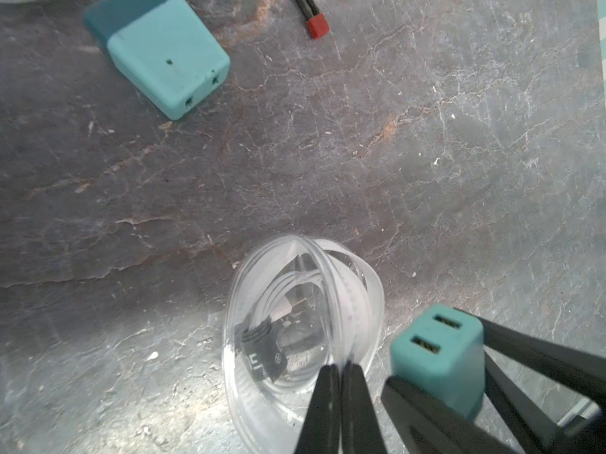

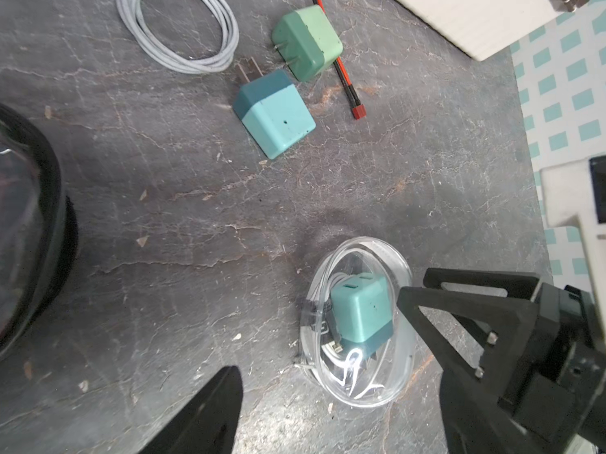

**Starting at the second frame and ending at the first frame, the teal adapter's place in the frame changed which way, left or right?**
Right.

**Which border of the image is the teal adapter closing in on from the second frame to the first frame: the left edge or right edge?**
Right edge.

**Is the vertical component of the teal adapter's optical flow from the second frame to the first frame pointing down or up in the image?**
Down.

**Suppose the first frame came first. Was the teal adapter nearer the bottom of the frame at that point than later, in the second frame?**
Yes.

